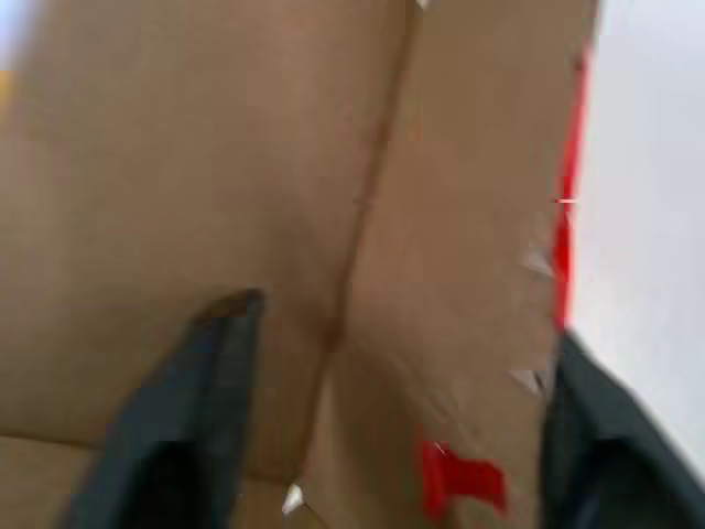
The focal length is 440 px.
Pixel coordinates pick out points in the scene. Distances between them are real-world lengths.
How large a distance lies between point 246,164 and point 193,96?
2.0 cm

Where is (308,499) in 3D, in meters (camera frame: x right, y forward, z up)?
(-0.008, 0.098, -0.054)

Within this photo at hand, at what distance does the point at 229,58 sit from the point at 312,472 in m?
0.10

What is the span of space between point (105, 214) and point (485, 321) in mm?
77

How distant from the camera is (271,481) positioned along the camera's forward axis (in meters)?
0.10

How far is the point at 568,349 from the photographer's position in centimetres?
6.7

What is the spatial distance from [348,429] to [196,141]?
7.3 centimetres

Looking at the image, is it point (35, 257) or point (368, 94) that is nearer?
point (35, 257)

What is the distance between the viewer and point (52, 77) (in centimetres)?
8.8

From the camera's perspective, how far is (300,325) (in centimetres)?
10.8

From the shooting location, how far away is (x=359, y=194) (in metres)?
0.12

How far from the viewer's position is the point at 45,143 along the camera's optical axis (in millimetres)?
87

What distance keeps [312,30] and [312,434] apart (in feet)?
0.34

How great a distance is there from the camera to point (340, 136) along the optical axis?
0.12 m

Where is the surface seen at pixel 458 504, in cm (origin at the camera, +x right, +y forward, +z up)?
(1.7, 6.4, -3.6)

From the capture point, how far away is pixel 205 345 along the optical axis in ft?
0.23

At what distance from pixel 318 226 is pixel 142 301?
46mm

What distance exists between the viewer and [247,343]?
8.2 centimetres

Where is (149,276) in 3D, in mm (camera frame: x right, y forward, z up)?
(-42, 94, -3)
